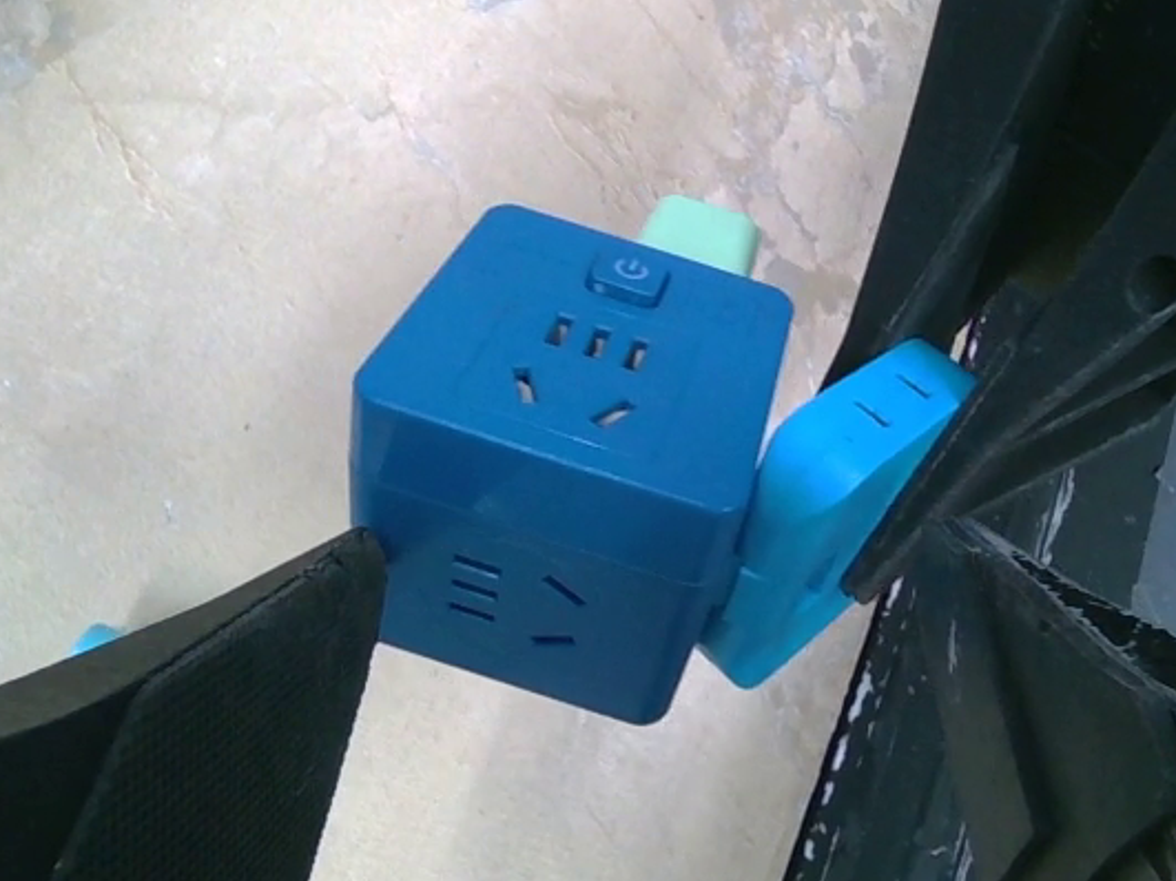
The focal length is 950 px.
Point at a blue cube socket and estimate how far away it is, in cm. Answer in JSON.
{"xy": [565, 384], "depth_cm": 14.0}
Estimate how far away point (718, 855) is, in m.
0.33
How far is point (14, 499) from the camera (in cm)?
27.4
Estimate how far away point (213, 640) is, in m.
0.10
